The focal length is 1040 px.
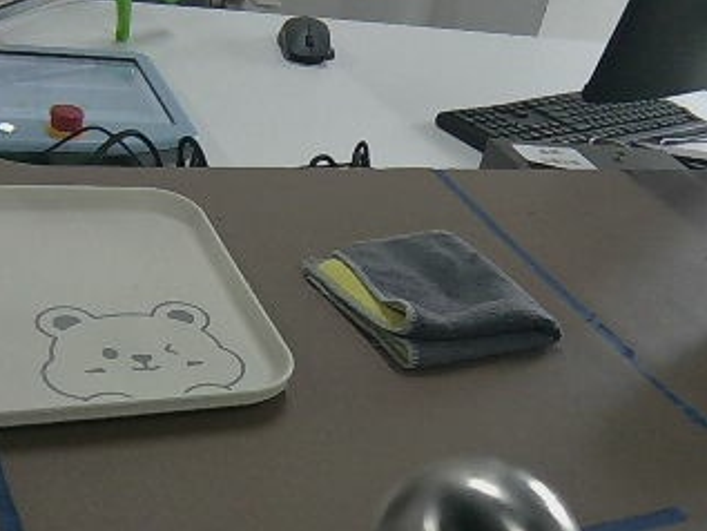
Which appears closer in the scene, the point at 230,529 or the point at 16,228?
the point at 230,529

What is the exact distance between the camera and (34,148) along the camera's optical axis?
90.5cm

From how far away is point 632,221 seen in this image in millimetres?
855

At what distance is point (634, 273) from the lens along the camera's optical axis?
76.8 centimetres

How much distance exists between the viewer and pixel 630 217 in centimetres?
86.5

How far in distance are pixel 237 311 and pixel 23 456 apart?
170 millimetres

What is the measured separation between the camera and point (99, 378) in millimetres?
516

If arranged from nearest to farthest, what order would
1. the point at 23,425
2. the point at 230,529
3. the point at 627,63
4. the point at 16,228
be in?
the point at 230,529
the point at 23,425
the point at 16,228
the point at 627,63

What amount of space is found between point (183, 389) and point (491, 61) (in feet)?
3.672

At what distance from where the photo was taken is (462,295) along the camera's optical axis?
0.643 meters

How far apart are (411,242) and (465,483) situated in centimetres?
60.5

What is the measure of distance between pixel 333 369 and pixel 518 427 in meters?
0.106

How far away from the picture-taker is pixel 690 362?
66.6 cm

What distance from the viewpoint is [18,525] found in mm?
421

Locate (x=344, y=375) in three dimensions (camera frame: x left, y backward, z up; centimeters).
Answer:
(0.5, -56.7, -6.1)

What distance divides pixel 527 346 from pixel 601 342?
64mm

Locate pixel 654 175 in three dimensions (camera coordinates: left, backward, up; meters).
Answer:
(-0.280, -0.966, 0.084)

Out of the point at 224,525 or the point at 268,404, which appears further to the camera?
the point at 268,404

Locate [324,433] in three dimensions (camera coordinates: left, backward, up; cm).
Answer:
(1.5, -51.7, -8.5)

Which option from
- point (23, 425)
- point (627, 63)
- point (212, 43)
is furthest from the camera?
point (212, 43)

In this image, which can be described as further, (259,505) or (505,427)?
(505,427)

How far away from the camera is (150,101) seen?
1055 mm

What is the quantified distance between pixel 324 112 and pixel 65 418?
77.2 centimetres
